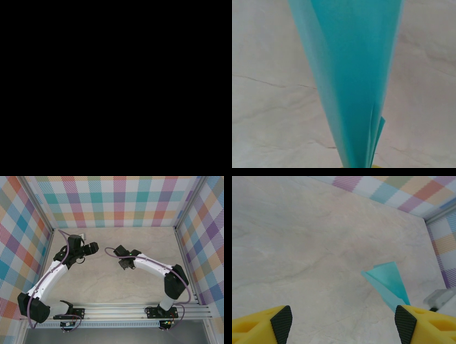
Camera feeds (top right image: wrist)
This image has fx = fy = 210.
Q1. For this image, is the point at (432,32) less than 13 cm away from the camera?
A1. No

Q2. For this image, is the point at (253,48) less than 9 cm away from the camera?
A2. No

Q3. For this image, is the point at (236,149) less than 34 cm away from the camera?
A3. Yes

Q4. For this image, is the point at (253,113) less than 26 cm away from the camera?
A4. Yes

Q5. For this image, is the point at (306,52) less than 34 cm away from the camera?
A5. Yes

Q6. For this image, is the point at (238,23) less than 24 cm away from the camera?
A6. Yes

